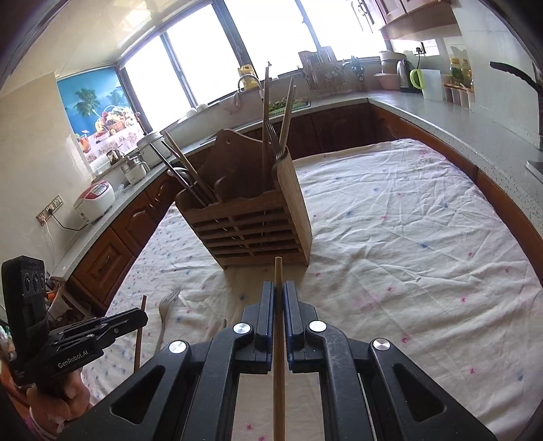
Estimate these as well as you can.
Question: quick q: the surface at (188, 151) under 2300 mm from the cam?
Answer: Yes.

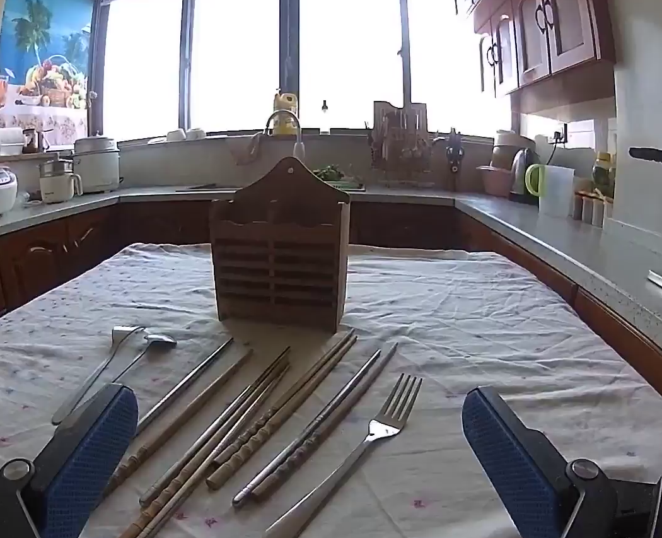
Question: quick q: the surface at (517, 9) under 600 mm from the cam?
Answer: No.

